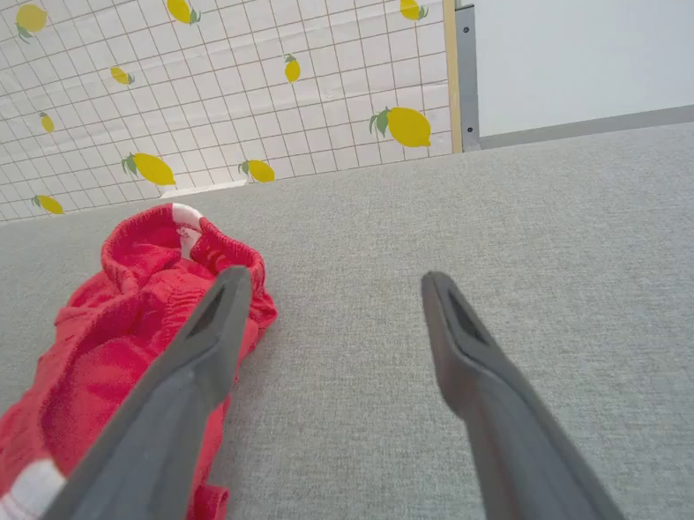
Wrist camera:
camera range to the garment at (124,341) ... 17.4 centimeters.
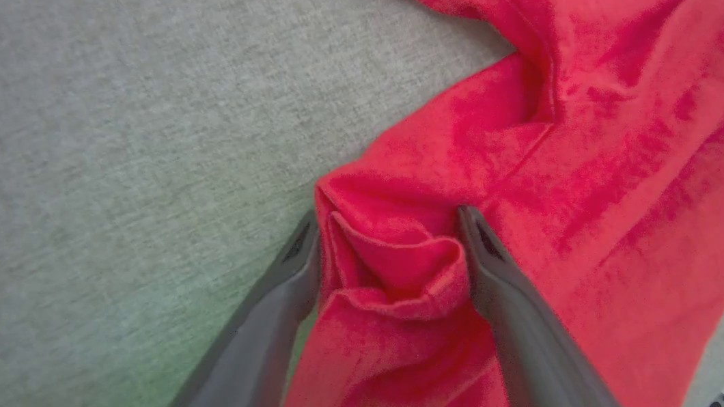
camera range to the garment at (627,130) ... 11.6 centimeters.
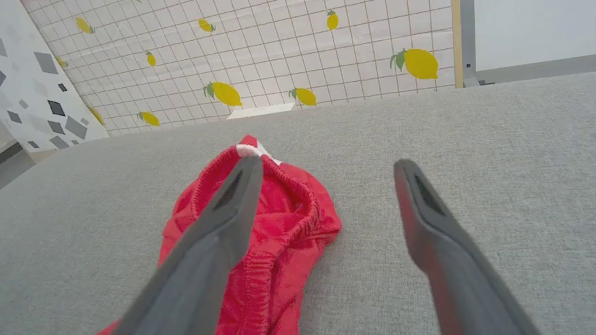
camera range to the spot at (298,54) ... 90.9 centimeters.
